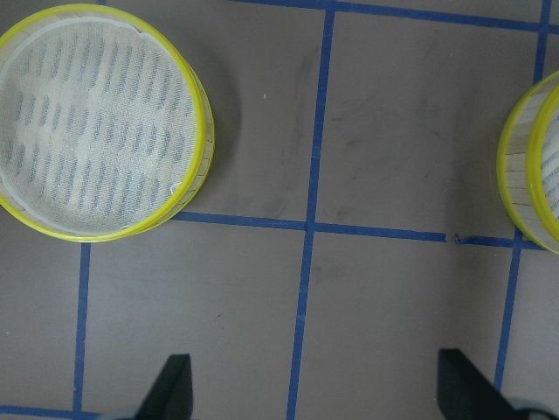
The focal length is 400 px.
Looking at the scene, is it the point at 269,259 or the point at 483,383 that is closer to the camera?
the point at 483,383

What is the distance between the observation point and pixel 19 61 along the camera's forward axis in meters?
0.38

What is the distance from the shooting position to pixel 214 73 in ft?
1.42

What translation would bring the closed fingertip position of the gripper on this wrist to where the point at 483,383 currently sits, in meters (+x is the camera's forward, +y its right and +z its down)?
(-0.041, 0.048, -0.008)

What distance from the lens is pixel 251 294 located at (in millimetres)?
453

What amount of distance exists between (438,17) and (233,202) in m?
0.30

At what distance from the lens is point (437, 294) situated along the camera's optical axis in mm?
459

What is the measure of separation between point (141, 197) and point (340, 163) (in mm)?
213

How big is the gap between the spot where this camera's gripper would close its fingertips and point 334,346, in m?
0.32

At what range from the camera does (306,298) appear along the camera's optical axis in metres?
0.46

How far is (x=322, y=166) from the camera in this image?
44.4cm

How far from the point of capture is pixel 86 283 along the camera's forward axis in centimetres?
44.7

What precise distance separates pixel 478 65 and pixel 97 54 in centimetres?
39.8

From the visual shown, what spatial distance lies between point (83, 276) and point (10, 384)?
0.499 feet

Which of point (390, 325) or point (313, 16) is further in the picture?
point (390, 325)

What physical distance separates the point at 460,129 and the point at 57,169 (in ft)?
1.40

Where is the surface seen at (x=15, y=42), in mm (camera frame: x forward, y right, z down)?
(371, -249, -152)

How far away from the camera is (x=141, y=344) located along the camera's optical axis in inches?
17.88

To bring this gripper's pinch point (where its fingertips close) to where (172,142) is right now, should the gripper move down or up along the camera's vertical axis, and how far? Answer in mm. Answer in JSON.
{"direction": "up", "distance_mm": 126}

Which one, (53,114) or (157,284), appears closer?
(53,114)

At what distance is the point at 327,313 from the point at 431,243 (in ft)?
0.47

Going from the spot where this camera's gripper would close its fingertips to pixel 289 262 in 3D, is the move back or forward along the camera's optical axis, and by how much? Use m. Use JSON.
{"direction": "forward", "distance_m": 0.292}

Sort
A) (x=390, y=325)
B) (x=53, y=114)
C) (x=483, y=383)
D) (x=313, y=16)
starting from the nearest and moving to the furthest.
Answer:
(x=483, y=383) → (x=53, y=114) → (x=313, y=16) → (x=390, y=325)

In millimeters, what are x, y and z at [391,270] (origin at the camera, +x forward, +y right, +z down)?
(456, 121, 72)

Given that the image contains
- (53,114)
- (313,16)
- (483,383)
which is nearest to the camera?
(483,383)

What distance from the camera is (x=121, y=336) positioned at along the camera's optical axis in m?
0.45

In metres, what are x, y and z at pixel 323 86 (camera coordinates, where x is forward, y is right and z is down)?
(0.436, 0.042, -0.131)
